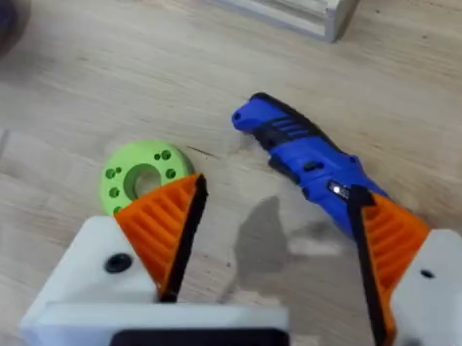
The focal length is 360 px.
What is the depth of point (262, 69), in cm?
36.7
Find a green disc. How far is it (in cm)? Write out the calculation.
Position in the image: (148, 157)
Edges: (100, 189), (177, 149)
Apparent size = sqrt((177 - 100)^2 + (189 - 149)^2) = 87 px
Actual size ≈ 8.4 cm
Distance from the camera = focal length * actual size / apparent size = 360 * 8.4 / 87 = 34.8 cm
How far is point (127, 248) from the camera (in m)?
0.152
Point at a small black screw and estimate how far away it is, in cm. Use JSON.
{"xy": [118, 264], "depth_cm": 14.4}
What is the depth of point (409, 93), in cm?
34.4
